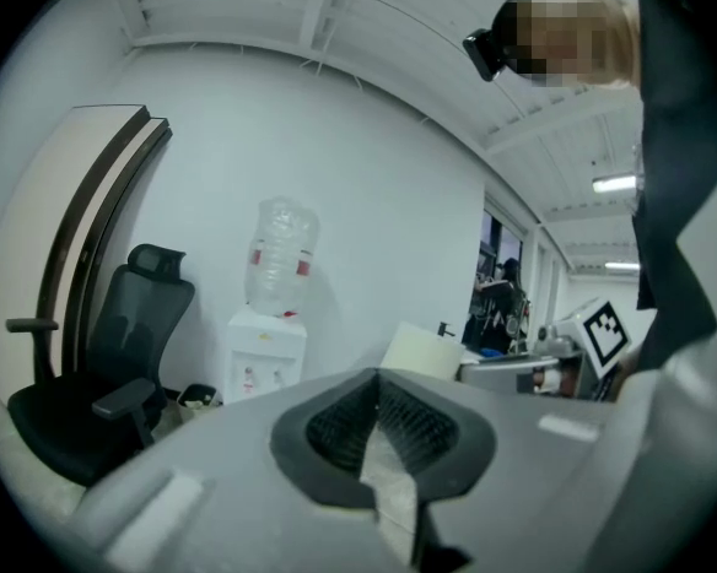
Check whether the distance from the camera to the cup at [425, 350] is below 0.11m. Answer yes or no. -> no
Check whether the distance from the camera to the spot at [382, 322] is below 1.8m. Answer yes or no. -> yes
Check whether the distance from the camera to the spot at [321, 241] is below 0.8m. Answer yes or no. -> no
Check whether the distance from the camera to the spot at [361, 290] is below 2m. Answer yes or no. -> yes
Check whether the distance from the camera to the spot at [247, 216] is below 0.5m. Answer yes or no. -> no
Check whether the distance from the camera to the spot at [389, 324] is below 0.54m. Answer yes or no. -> no
